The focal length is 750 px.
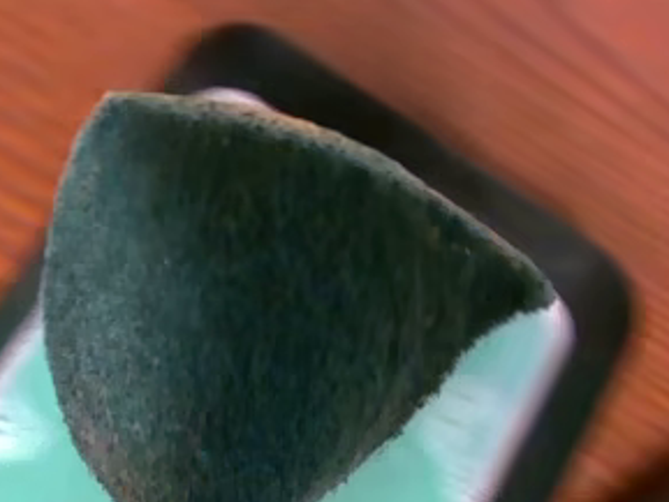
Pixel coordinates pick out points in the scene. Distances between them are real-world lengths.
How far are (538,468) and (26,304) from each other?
0.193m

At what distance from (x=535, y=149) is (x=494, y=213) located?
0.198 ft

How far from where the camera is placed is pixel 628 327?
270 mm

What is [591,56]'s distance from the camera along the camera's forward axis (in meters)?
0.358

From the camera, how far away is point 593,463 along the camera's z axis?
304 mm

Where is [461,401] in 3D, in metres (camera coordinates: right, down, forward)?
(0.046, 0.057, 0.290)

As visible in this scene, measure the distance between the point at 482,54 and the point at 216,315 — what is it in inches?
11.39

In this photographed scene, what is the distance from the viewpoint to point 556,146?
0.341 metres

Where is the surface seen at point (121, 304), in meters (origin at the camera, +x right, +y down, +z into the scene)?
(-0.024, 0.006, 0.080)

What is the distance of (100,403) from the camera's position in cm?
7.9

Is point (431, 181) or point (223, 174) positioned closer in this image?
point (223, 174)

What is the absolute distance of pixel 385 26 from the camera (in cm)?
33.5

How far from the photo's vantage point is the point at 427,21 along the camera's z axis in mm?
341

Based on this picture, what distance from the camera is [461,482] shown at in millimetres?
281

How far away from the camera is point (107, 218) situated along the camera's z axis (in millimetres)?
83

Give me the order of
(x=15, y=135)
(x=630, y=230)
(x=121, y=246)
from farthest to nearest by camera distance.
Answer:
(x=630, y=230)
(x=15, y=135)
(x=121, y=246)

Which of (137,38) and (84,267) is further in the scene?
(137,38)

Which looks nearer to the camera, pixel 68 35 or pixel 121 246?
pixel 121 246

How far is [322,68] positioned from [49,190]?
0.361 feet

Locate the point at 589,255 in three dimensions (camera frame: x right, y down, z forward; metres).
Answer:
(0.087, 0.002, 0.282)

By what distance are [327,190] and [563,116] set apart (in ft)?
0.924

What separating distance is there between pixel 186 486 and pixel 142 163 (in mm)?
36

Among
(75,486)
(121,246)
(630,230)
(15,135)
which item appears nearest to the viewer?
(121,246)
